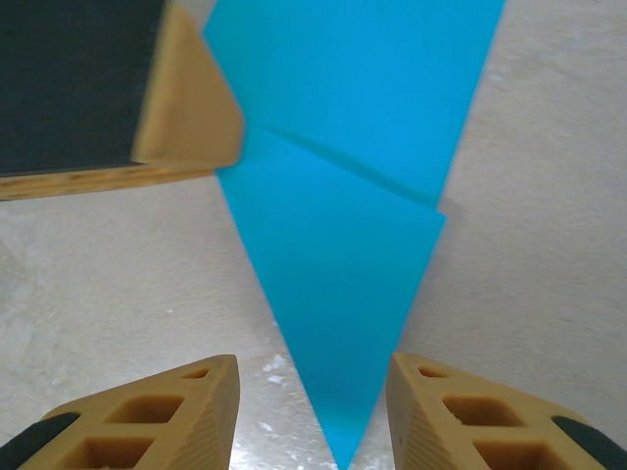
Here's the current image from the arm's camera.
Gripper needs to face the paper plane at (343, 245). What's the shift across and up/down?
right by 0.4 inches / up by 0.1 inches

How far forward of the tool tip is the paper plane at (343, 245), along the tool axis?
2.3 inches

